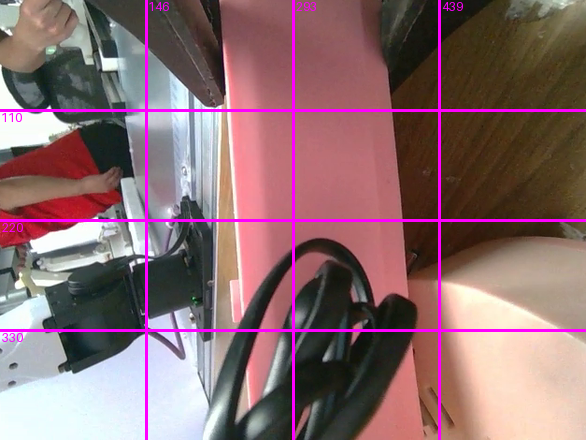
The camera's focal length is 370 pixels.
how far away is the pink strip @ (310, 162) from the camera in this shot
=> 71 millimeters
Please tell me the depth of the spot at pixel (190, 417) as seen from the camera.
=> 601 millimeters
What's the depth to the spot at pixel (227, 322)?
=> 375 millimeters
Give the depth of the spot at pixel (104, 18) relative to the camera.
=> 685 millimeters
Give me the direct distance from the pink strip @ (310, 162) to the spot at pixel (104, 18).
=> 804 millimeters
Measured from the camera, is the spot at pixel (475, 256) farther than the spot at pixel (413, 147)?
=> No
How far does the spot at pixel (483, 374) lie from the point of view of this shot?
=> 65 millimeters
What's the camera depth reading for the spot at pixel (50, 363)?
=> 324 millimeters
